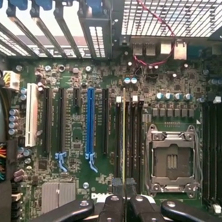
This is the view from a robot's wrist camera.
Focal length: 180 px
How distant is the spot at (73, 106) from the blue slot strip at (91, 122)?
~0.035 meters
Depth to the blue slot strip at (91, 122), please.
~0.253 meters
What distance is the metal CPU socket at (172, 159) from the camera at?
~0.254 meters
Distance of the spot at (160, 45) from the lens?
~0.237 meters
